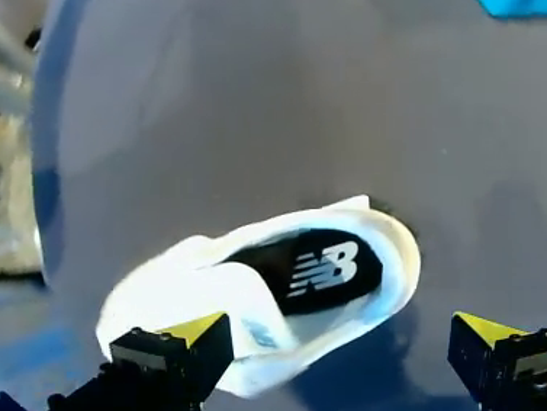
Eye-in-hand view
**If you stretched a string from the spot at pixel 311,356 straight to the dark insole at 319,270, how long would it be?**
Just about 7 centimeters.

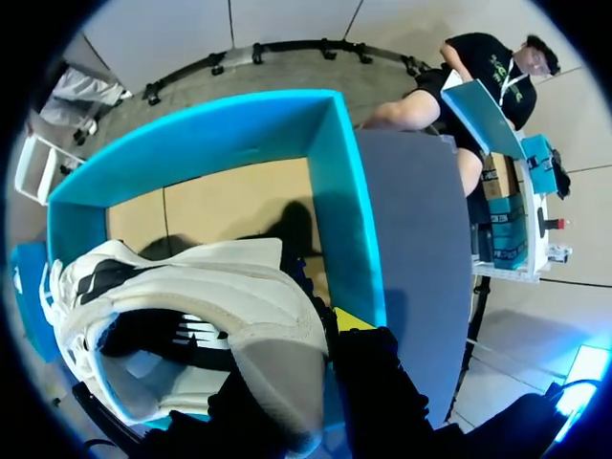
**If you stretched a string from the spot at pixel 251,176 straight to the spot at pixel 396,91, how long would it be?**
Just about 162 centimeters.

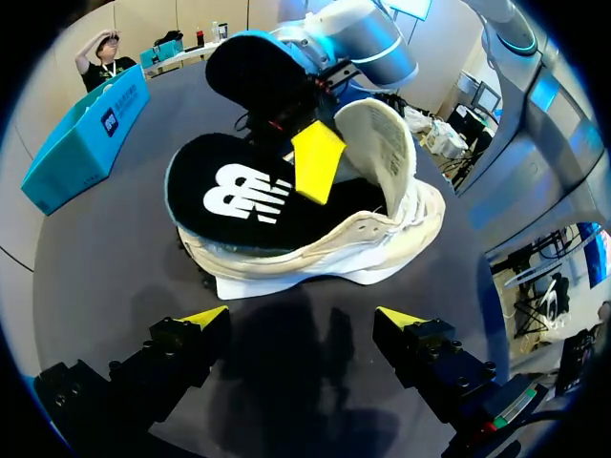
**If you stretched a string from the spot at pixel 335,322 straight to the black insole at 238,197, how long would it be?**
Just about 16 centimeters.

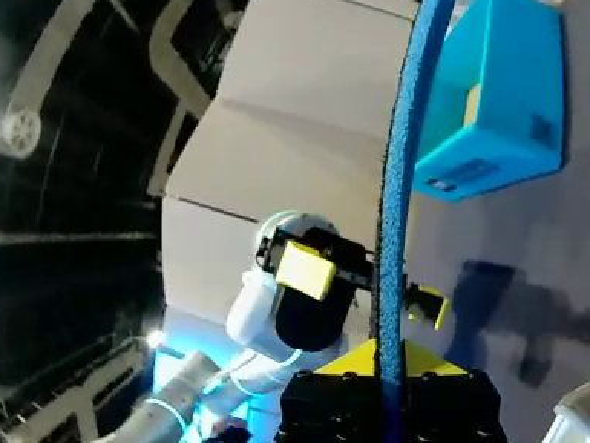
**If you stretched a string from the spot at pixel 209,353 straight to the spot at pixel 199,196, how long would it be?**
Just about 99 centimeters.

